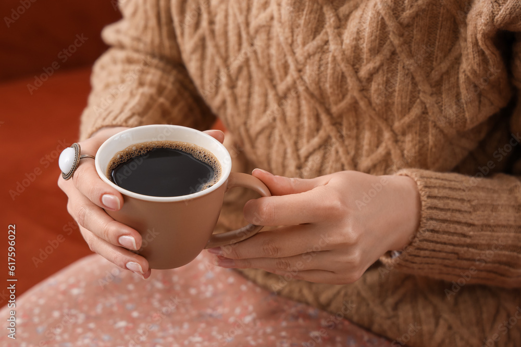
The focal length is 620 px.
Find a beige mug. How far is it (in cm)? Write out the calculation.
Position in the image: (176, 214)
Edge pixels: (114, 136), (219, 245)
Size in pixels = sqrt((219 - 114)**2 + (245 - 136)**2) = 151 px
Real size ~ 9.4 cm
Distance = focal length * real size / size in pixels = 620 * 9.4 / 151 = 38.6 cm
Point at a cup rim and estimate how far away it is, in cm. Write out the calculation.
Position in the image: (166, 199)
Edge pixels: (95, 165), (231, 166)
Size in pixels = sqrt((231 - 95)**2 + (166 - 165)**2) = 136 px
Real size ~ 8.1 cm
Distance = focal length * real size / size in pixels = 620 * 8.1 / 136 = 36.9 cm
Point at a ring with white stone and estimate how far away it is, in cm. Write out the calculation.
Position in the image: (71, 160)
Edge pixels: (61, 176), (79, 143)
Size in pixels = sqrt((79 - 61)**2 + (176 - 143)**2) = 38 px
Real size ~ 2.4 cm
Distance = focal length * real size / size in pixels = 620 * 2.4 / 38 = 39.2 cm
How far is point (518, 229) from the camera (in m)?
0.477
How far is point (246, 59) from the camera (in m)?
0.535
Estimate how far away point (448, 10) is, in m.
0.460
